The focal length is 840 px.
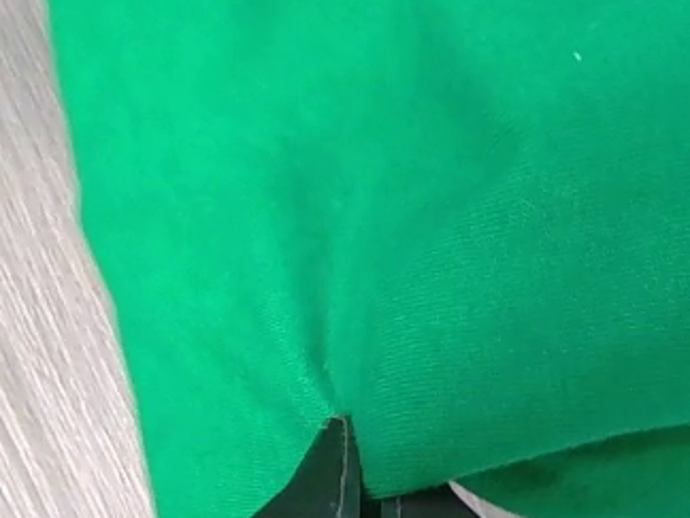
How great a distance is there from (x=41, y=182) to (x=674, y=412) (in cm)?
25.8

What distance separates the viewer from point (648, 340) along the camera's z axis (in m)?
0.13

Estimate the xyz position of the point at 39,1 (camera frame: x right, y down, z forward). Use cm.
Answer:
(-11.1, -9.3, 32.0)

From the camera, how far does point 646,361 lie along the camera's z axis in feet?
0.41

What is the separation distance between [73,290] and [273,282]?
6.46 inches

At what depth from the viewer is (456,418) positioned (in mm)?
123

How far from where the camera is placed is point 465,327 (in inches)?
5.13

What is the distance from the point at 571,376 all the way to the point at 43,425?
9.63 inches

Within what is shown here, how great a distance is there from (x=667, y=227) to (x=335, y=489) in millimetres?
69

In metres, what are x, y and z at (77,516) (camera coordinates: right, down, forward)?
(-0.100, 0.097, 0.311)

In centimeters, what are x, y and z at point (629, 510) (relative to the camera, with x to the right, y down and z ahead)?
(5.0, 4.4, 14.1)

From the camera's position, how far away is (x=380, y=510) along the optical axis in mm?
100

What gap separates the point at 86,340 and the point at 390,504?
0.770ft

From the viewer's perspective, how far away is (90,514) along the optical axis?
1.015 feet

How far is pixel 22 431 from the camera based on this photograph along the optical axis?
12.46 inches

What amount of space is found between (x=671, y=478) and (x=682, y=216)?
46 millimetres

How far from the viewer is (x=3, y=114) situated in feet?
1.06

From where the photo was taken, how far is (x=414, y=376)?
0.419 ft
